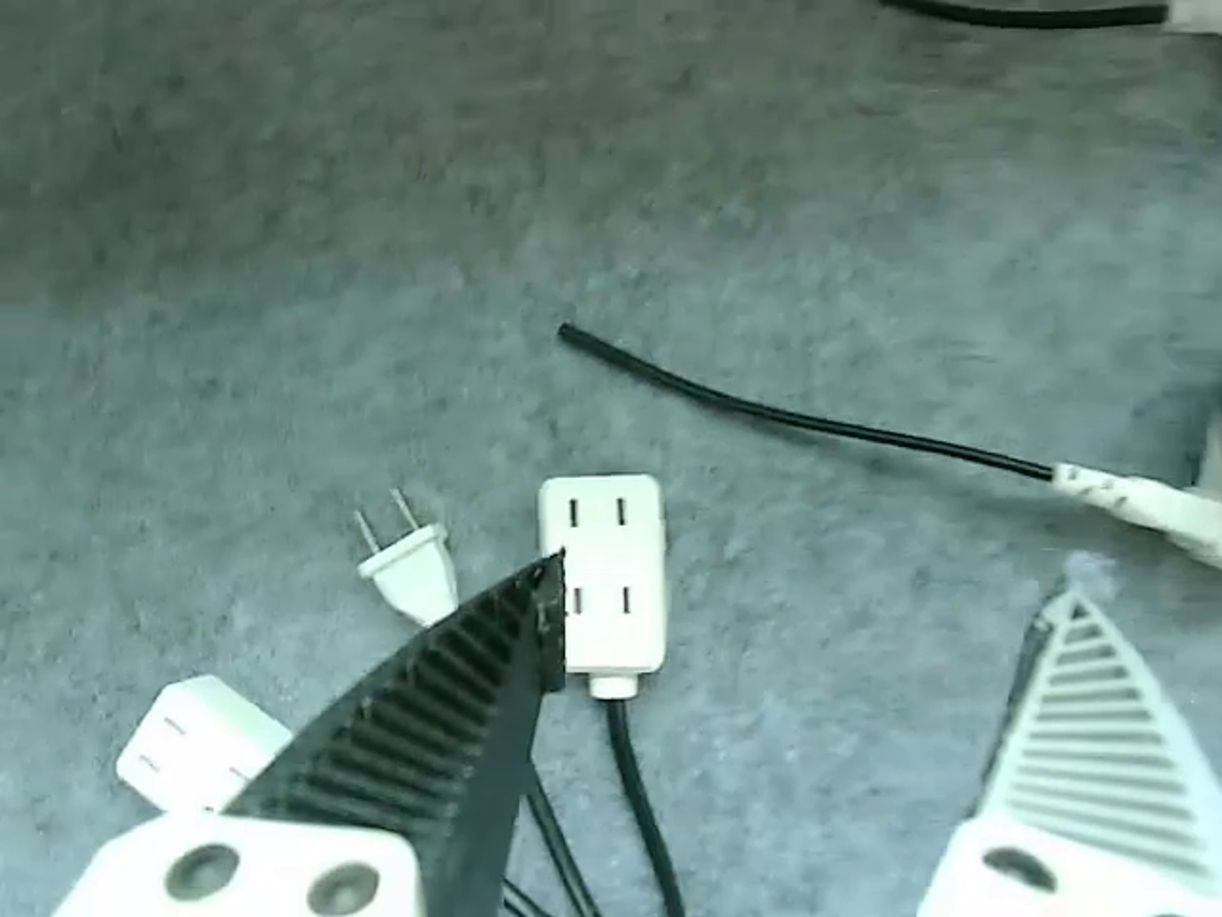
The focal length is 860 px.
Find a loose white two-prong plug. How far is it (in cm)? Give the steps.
Position in the image: (405, 560)
Endpoints: (377, 588), (440, 525)
Span in the image = √((440 − 377)² + (588 − 525)²) = 89 px
True span ≈ 2.4 cm
Depth = focal length × true span ÷ span in the image = 860 × 2.4 ÷ 89 = 23.2 cm
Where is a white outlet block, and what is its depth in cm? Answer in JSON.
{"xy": [600, 572], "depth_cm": 21.8}
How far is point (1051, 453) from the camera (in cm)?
22.3
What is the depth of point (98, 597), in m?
0.254
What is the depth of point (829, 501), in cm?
22.9
